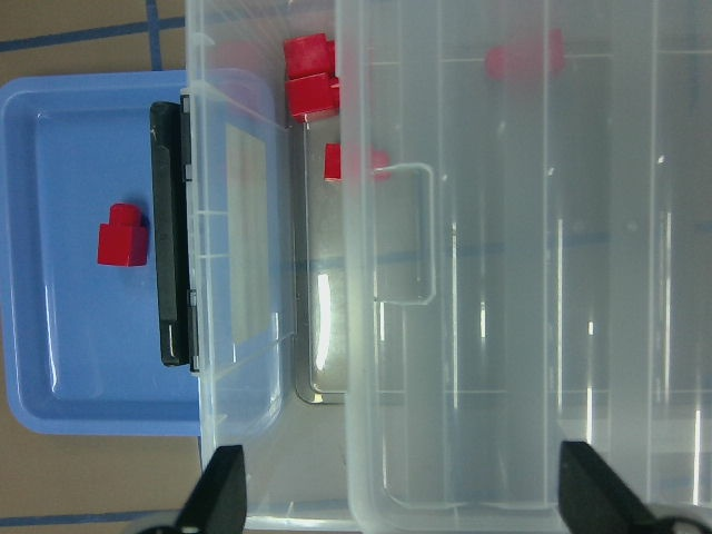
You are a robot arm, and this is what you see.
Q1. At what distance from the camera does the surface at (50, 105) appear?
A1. 47.2 cm

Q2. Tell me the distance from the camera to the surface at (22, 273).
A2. 48.4 cm

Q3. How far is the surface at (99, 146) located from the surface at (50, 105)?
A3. 5.8 cm

